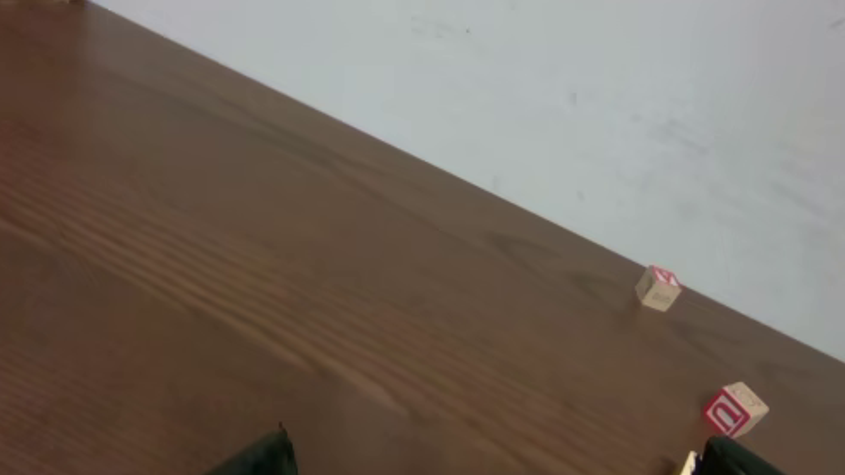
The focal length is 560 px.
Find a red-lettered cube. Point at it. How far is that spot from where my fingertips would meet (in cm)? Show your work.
Where the fingertips would meet: at (492, 464), depth ≈ 9.5 cm
Red-lettered cube: at (661, 288), depth ≈ 52.9 cm
Ahead = object depth − fingertip depth = 52.9 − 9.5 = 43.4 cm
Right of the fingertips ≈ 15.6 cm
Down from the fingertips ≈ -1.3 cm
Straight-line distance = √(ahead² + right² + down²) = √(43.4² + 15.6² + (-1.3)²) = 46.1 cm
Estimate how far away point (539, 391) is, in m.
0.375
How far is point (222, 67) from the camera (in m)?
0.592
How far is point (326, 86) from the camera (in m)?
0.582
